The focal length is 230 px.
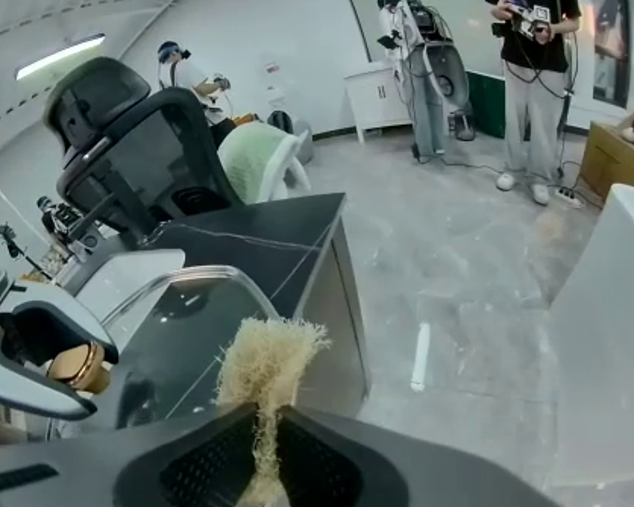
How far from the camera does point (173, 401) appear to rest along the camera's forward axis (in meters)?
0.13

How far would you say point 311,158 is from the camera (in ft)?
8.62

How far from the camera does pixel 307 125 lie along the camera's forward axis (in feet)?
9.15

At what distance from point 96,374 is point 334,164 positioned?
2.44m

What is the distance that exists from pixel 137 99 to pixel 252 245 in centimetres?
52.5

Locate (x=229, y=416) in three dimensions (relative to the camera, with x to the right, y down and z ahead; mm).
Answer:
(-33, 64, 71)

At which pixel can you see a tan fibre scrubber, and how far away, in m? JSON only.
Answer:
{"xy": [270, 355], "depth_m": 0.099}

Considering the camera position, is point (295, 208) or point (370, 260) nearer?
point (295, 208)

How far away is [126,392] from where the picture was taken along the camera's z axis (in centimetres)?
14.1

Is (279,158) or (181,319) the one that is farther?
(279,158)

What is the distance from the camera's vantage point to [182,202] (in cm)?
67.1

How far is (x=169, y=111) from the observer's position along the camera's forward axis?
0.46 m

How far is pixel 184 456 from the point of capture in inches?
1.81

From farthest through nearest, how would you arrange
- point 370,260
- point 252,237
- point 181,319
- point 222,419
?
point 370,260
point 252,237
point 181,319
point 222,419

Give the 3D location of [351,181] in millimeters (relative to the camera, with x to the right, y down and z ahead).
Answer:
(294, -608, 1962)

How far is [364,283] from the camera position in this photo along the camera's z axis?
1120 mm

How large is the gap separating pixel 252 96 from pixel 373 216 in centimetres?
258.5

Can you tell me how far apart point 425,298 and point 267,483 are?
3.435ft
